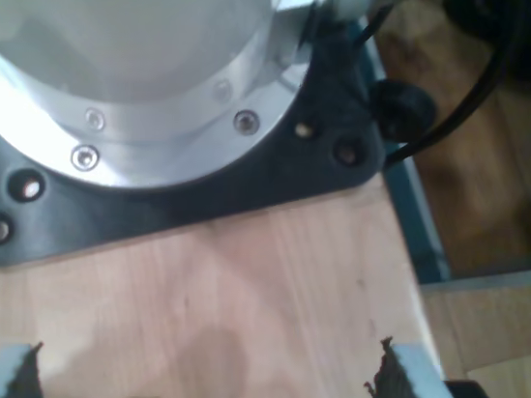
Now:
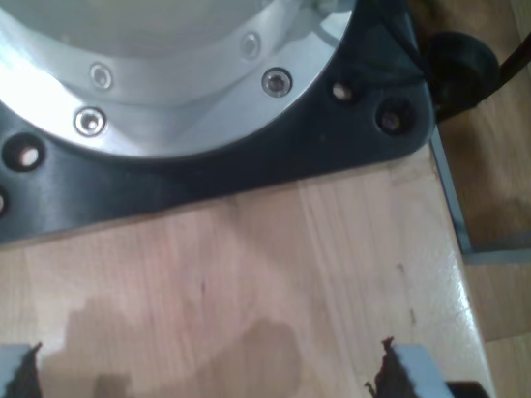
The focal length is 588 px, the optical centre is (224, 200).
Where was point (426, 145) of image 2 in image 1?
[377, 175]
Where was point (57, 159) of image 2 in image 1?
[56, 191]
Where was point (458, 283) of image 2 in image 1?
[412, 295]
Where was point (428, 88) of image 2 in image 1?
[377, 126]
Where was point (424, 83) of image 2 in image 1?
[373, 122]
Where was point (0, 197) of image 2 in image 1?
[5, 225]
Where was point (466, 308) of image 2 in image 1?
[420, 317]
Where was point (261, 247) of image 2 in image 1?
[237, 266]
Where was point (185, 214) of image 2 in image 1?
[169, 238]
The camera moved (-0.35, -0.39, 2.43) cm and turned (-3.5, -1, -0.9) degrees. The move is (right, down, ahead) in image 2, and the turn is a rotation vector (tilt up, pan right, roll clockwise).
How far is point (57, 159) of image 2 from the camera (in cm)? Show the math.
In image 1: (56, 191)
Lens distortion: small
With the camera's turn undone = (56, 191) rotated by (3.5, 1, 0.9) degrees = (67, 153)
Disparity in x = 67 − 57 = 10 px
Pixels from centre = 67 − 224 = -157 px
Depth = (focal length × move right − pixels from centre × move ahead) / disparity = (588 × (-0.35) − (-157) × 2.43) / 10 = (-205.8 − (-381.51)) / 10 = 175.71 / 10 = 17.6 cm
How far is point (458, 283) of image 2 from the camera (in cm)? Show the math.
In image 1: (412, 295)
Lens distortion: small
With the camera's turn undone = (412, 295) rotated by (3.5, 1, 0.9) degrees = (421, 262)
Disparity in x = 421 − 458 = -37 px
Pixels from centre = 421 − 224 = 197 px
Depth = (focal length × move right − pixels from centre × move ahead) / disparity = (588 × (-0.35) − 197 × 2.43) / (-37) = (-205.8 − 478.71) / (-37) = -684.51 / (-37) = 18.5 cm
